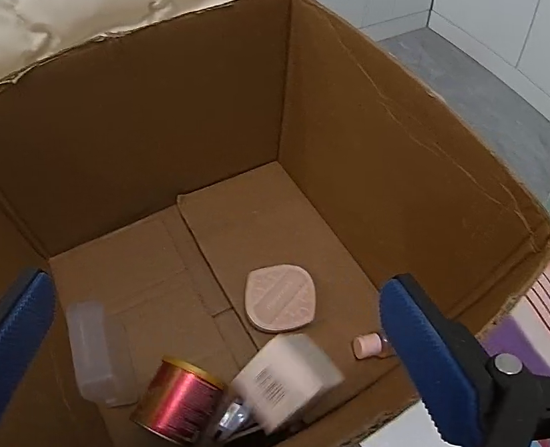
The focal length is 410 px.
**Question:** Compared with the open cardboard box near column 346, row 111, is the point at column 500, row 250 closer to the camera?
**Answer:** Yes

**Question:** How far is the red tin near column 180, row 399 from where the picture was taken? Answer in m.
**Answer:** From the look of it, the red tin near column 180, row 399 is 0.28 meters from the camera.

**Question:** What depth does the camera see the small pink cap near column 366, row 345 at? Answer in m.
**Answer:** From the lens, the small pink cap near column 366, row 345 is about 0.34 meters away.

**Question:** From the viewpoint of this shot, is the pink flat compact near column 280, row 299 under 0.2 meters away?
**Answer:** No

**Question:** What's the camera's distance to the point at column 276, row 51? Answer in m.
**Answer:** Looking through the camera, the point at column 276, row 51 is about 0.33 meters away.

